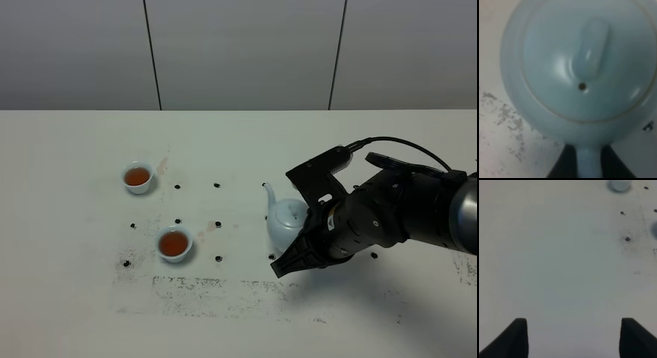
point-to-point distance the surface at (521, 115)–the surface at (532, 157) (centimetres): 3.3
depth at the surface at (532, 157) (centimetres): 18.7
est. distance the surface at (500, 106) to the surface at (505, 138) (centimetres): 2.4
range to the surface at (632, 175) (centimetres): 8.8
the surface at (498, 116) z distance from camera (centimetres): 18.8
